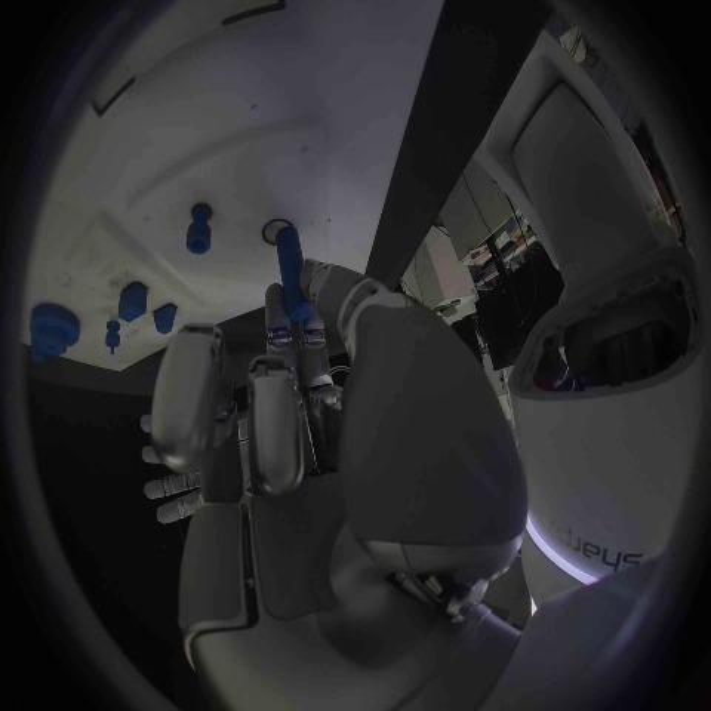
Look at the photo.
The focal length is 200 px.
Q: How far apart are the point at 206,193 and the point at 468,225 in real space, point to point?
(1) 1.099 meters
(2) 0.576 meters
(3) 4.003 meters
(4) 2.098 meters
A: (1)
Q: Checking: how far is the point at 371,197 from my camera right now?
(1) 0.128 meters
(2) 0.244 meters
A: (1)
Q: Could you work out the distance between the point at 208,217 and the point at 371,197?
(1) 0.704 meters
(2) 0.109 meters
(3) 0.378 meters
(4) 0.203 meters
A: (2)
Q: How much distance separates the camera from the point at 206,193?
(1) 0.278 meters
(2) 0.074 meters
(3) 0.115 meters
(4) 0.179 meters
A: (2)
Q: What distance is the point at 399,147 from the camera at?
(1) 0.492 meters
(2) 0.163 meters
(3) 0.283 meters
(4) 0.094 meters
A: (4)
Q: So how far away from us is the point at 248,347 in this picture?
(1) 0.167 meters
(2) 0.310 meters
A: (2)
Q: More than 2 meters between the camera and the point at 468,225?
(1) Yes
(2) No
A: (2)
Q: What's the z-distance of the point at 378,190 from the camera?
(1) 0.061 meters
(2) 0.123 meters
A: (2)
